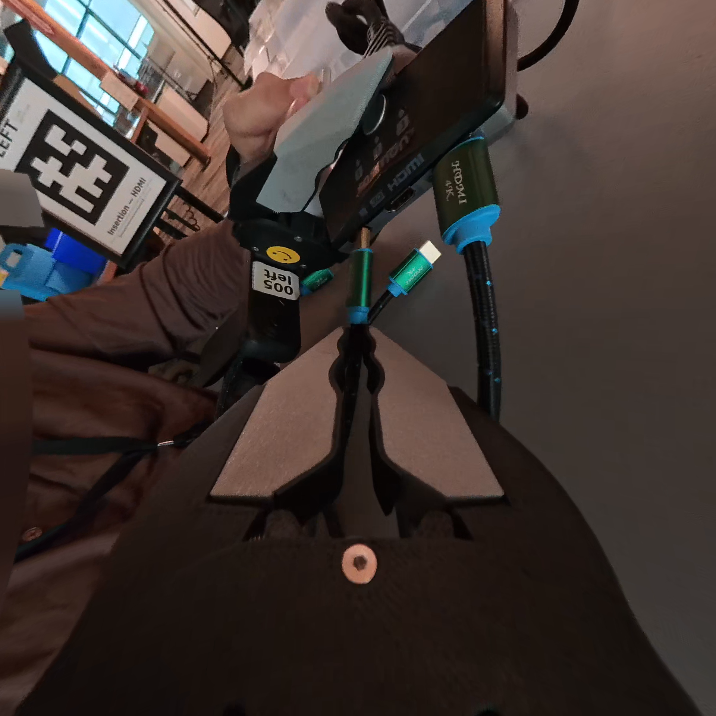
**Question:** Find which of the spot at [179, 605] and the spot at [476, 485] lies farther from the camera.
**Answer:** the spot at [476, 485]

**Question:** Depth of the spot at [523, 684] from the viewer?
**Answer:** 3.8 centimetres

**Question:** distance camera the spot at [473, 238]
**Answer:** 9.5 centimetres

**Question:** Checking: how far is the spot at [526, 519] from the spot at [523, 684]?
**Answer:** 2.7 centimetres

